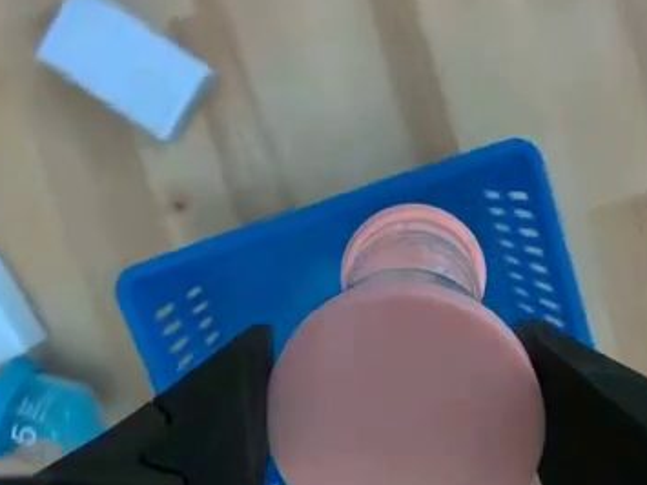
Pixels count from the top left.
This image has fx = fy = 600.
Input: Which of the pink disc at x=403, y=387 or the white block at x=124, y=64 sits with a smaller gap to the image's upper border?
Output: the white block
Input: Counting the pink disc and the white block at x=124, y=64, how many lie further right in the image than the white block at x=124, y=64: one or none?
Output: one
Input: If you tore the picture into two strips with a vertical tear separating the pink disc from the white block at x=124, y=64, which strip would the pink disc be on, the left or right strip?
Output: right
